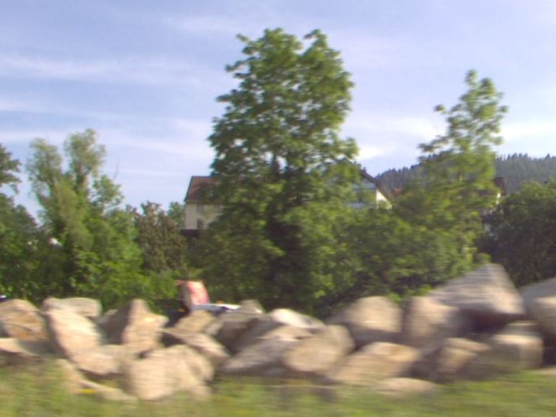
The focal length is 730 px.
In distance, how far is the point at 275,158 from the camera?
33.5m

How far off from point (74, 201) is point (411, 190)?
60.0 feet

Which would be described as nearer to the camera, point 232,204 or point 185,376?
point 185,376

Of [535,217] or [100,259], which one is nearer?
[100,259]

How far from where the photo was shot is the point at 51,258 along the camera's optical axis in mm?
42604

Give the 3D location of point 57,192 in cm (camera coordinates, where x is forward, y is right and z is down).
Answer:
(3855, -1047, -59)

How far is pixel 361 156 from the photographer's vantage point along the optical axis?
110 feet

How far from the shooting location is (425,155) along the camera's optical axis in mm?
27852

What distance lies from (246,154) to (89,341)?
19123 mm

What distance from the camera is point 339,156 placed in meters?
32.1

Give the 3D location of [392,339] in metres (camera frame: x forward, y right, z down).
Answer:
(9.90, 1.59, 1.72)

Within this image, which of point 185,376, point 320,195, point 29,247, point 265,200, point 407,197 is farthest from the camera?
point 29,247

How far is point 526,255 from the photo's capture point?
226ft

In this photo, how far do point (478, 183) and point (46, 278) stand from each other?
25097mm

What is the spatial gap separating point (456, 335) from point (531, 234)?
63.9 m

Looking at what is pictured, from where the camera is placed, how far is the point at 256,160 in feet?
108

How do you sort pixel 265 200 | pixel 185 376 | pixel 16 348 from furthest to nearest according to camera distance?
1. pixel 265 200
2. pixel 16 348
3. pixel 185 376

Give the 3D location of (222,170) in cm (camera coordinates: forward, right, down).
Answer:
(3266, -223, -150)

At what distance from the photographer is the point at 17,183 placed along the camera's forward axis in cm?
4687

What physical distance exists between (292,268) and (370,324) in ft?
72.7

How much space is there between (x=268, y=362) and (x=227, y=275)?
25.4 metres

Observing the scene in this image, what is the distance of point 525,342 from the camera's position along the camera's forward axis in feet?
22.6

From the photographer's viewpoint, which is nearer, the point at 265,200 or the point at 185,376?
the point at 185,376
